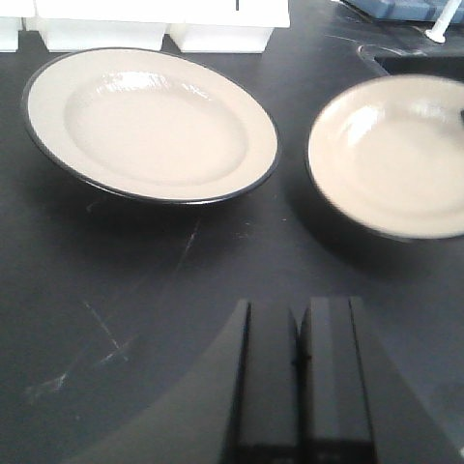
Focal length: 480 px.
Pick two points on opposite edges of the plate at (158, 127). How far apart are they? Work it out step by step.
True size ≈ 21.3 cm
Endpoints: (23, 103), (277, 148)
Size in pixels = sqrt((277 - 23)^2 + (148 - 103)^2) = 258 px
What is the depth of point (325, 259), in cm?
45.0
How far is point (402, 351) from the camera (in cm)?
40.4
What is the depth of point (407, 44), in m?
0.915
